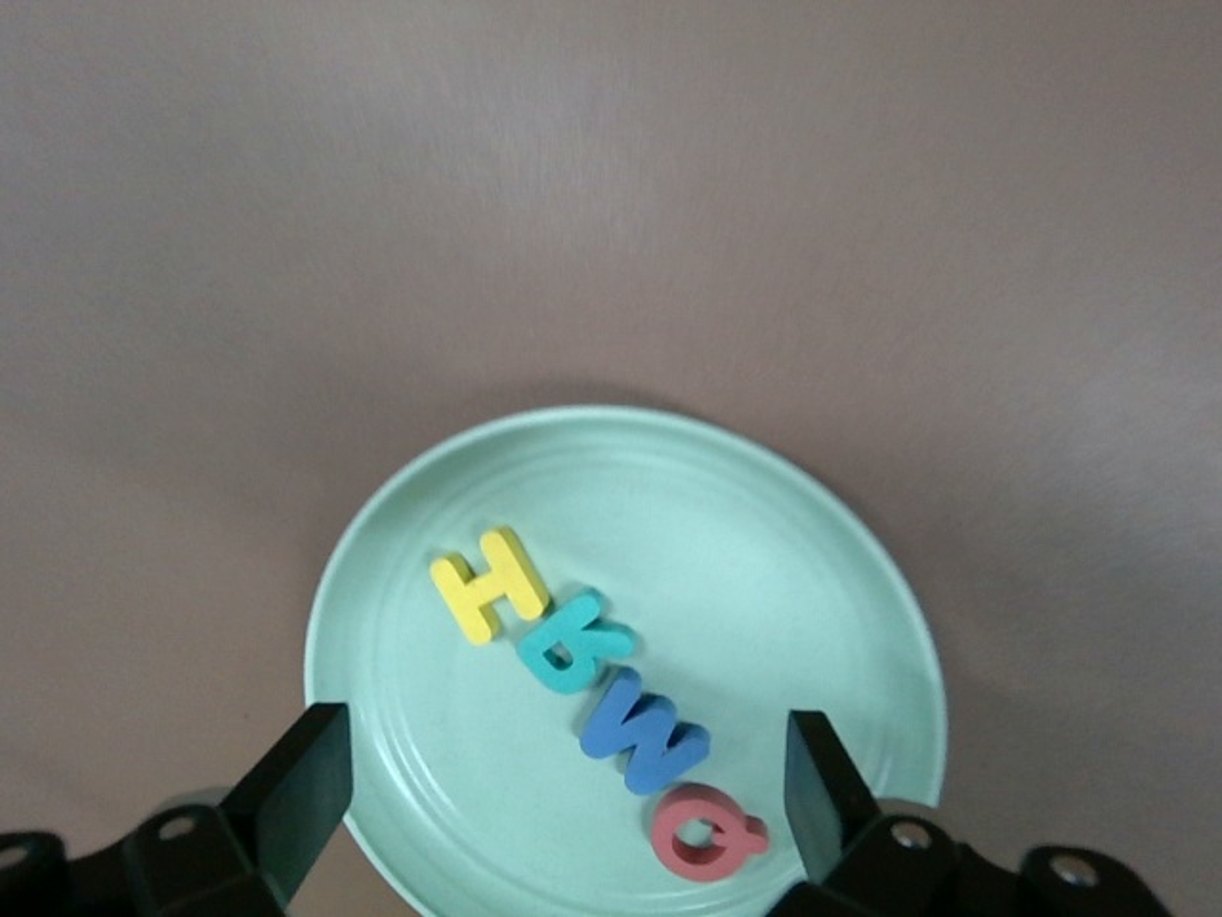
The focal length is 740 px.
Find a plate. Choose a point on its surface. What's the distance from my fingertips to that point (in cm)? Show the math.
Where the fingertips would meet: pixel (570, 746), depth ~ 16.4 cm
Plate: pixel (766, 606), depth ~ 23.3 cm
Ahead = object depth - fingertip depth = 23.3 - 16.4 = 6.9 cm
Right of the fingertips ~ 5.7 cm
Down from the fingertips ~ -1.8 cm
Straight-line distance = sqrt(ahead**2 + right**2 + down**2) = sqrt(6.9**2 + 5.7**2 + (-1.8)**2) = 9.1 cm
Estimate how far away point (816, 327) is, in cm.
21.9
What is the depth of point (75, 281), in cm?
25.8
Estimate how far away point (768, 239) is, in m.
0.216
